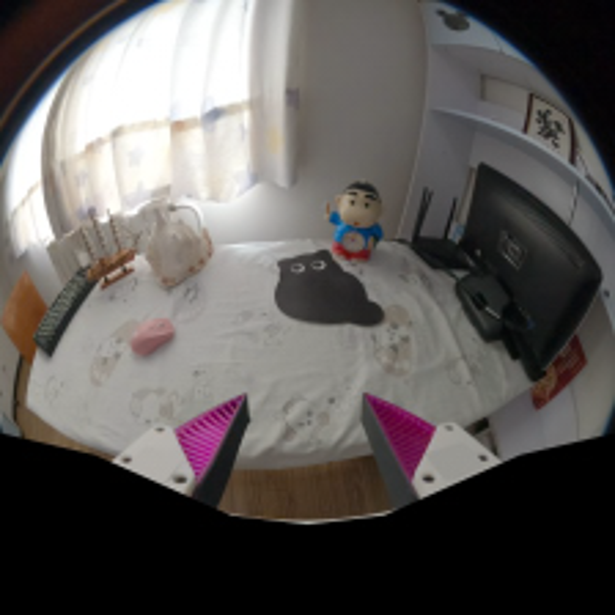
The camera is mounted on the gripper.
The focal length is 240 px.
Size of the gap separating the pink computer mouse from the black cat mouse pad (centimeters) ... 22
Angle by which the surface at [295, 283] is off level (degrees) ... 1
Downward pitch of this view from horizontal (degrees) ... 47
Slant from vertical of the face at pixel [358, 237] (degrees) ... 4
